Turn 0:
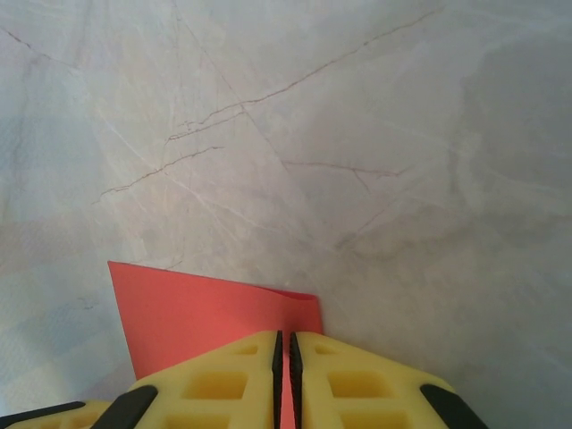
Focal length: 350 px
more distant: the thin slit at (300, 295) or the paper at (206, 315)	the paper
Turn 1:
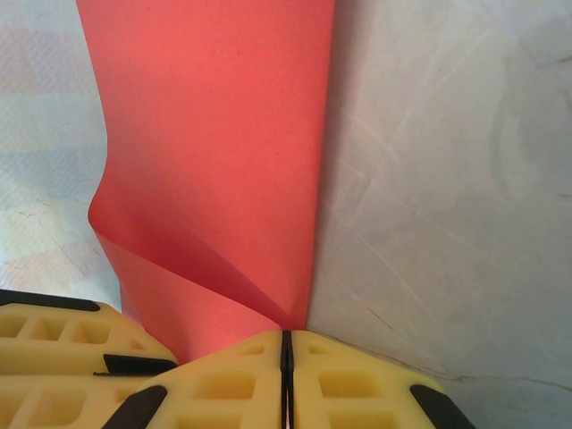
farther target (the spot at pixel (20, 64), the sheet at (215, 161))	the spot at pixel (20, 64)
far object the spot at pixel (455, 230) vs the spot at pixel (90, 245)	the spot at pixel (90, 245)
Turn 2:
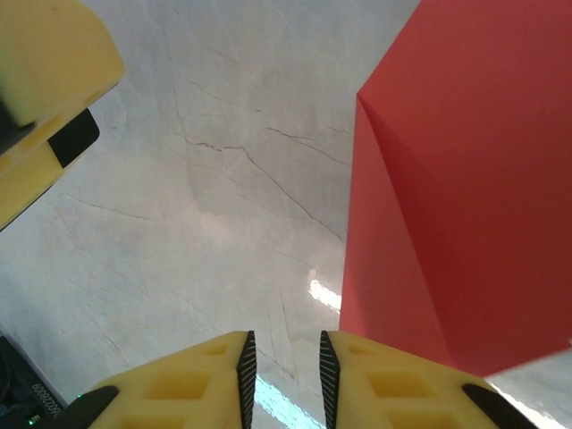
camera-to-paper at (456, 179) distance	11.2 cm
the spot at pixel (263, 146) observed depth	15.0 cm
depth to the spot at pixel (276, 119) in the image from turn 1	8.0 cm
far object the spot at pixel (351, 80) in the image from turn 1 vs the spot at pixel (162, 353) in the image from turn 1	the spot at pixel (162, 353) in the image from turn 1
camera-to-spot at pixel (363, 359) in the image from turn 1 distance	7.2 cm
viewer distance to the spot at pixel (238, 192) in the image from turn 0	9.2 cm
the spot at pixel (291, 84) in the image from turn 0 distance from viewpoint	7.6 cm
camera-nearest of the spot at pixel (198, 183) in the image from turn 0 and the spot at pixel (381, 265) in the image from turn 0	the spot at pixel (381, 265) in the image from turn 0
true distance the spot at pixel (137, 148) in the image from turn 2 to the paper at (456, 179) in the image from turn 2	16.0 cm
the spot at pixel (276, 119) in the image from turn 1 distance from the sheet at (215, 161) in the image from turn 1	2.4 cm
